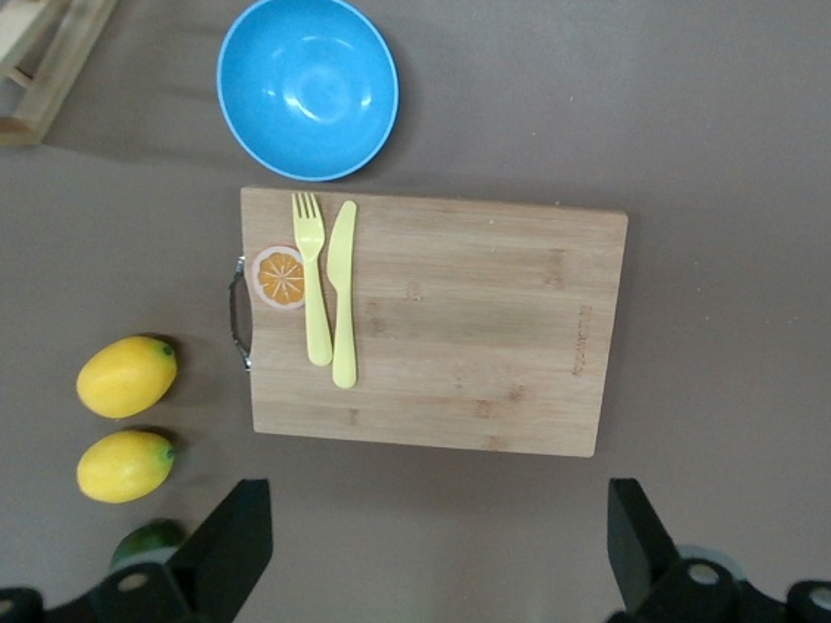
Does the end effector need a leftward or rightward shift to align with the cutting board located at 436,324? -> Left
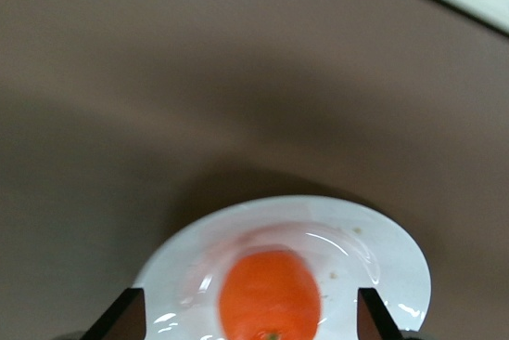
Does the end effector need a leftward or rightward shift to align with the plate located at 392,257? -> Right
